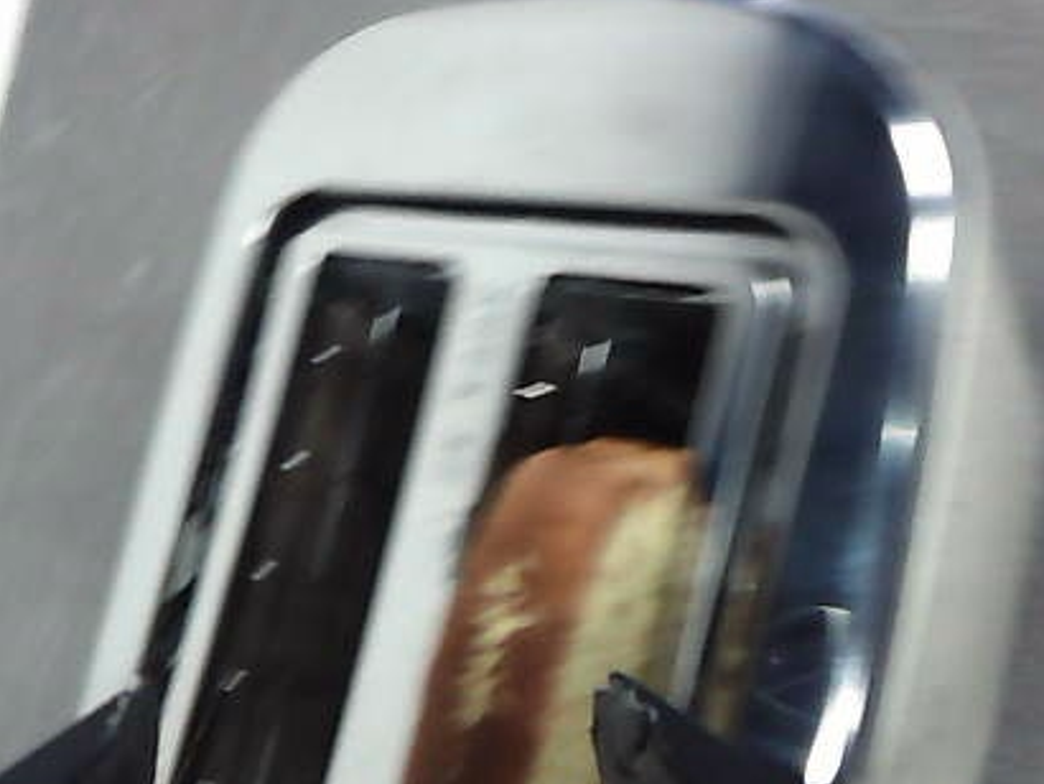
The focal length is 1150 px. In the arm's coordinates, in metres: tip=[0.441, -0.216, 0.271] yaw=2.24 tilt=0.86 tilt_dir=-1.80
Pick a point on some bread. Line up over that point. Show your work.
Bread: at (553, 739)
Going straight down, the gripper lands at: (471, 724)
Gap right in the picture: about 0.007 m
Gap up in the picture: about -0.002 m
Picture right, in the arm's axes = (cos(yaw), sin(yaw)) = (cos(2.24), sin(2.24)) = (-0.620, 0.784)
Picture up, in the arm's axes = (-sin(yaw), cos(yaw)) = (-0.784, -0.620)
Move = gap right * picture right + gap up * picture up = 0.007 * (-0.620, 0.784) + (-0.002) * (-0.784, -0.620) = (-0.003, 0.007) m
Target = tip + move = (0.441, -0.216) + (-0.003, 0.007) = (0.438, -0.209) m
Distance to move = sqrt((-0.003)^2 + 0.007^2) = 0.008 m
Already lined up (within 0.02 m)? 0.008 < 0.02, so yes
